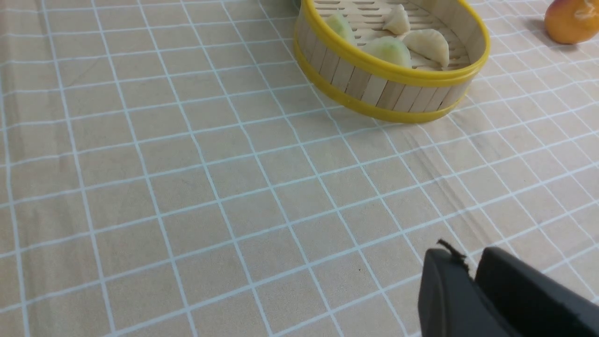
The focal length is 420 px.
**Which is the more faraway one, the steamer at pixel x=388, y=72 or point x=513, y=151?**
point x=513, y=151

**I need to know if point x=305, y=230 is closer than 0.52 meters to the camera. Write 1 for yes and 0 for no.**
1

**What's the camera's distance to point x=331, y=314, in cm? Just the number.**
32.3

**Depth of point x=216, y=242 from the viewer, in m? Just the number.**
0.336

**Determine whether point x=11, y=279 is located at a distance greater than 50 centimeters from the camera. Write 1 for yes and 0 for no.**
0

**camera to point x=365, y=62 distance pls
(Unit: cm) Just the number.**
42.6

